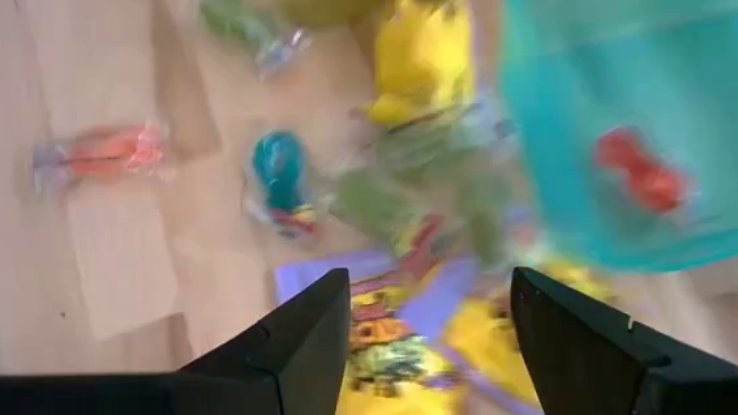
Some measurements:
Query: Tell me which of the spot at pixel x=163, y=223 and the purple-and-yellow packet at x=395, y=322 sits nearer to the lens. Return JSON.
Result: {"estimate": "purple-and-yellow packet at x=395, y=322"}
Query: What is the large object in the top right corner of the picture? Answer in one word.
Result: Container
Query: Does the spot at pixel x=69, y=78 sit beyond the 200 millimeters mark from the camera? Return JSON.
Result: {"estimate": true}
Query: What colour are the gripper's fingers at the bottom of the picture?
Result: Black
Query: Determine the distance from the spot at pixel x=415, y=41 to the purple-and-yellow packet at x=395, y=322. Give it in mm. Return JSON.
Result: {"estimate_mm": 127}
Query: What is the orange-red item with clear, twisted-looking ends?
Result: It looks like a wrapped candy.
